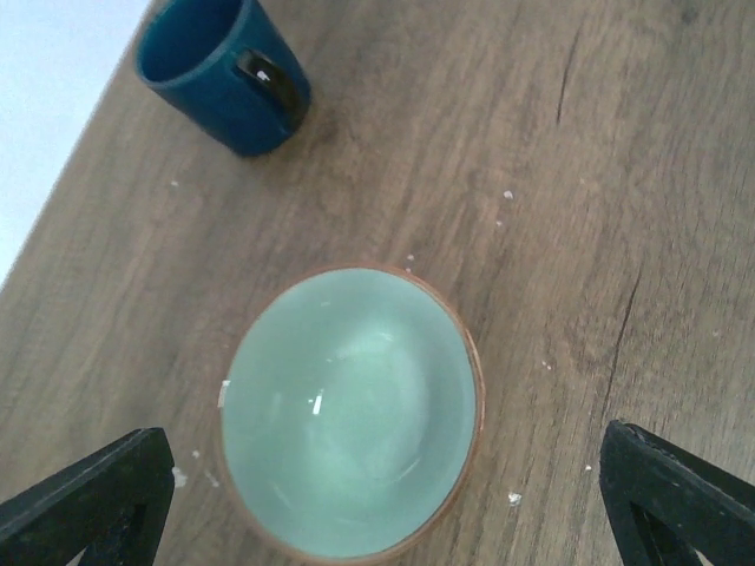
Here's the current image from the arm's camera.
**Which is more near to the fingers, the dark blue cup seen at (216, 58) or the small mint-green bowl seen at (352, 412)?**
The small mint-green bowl

